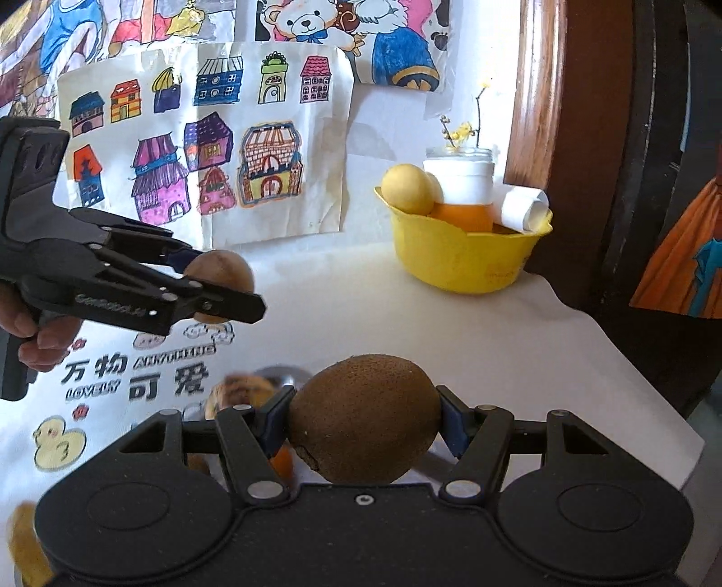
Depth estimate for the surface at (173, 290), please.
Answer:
approximately 13.9 centimetres
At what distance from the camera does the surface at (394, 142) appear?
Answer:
approximately 41.5 centimetres
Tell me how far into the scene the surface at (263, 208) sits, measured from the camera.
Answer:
approximately 39.3 centimetres
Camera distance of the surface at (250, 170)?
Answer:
approximately 36.1 centimetres
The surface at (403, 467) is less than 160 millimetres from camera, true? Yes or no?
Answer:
yes
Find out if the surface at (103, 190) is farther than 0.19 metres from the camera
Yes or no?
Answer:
yes
